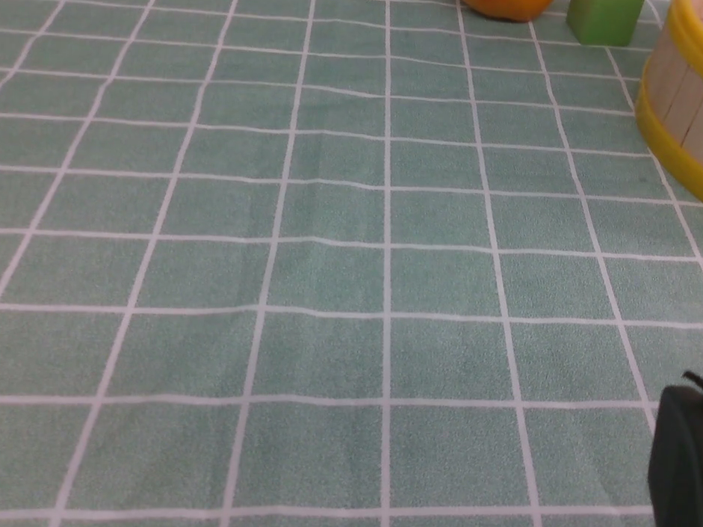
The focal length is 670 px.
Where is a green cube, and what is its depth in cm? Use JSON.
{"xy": [601, 17], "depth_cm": 43.2}
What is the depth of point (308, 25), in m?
0.42
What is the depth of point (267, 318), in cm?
25.6
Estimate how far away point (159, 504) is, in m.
0.20
